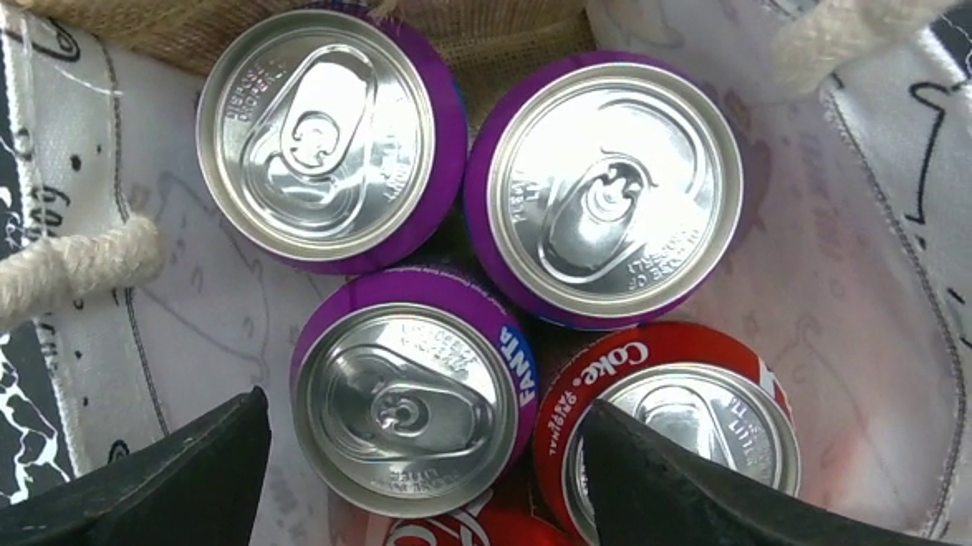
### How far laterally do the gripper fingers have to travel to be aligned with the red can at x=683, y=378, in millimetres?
For the red can at x=683, y=378: 59 millimetres to the right.

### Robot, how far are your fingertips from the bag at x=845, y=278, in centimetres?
About 10.2 centimetres from the bag at x=845, y=278.

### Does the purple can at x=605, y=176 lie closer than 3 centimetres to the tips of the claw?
no

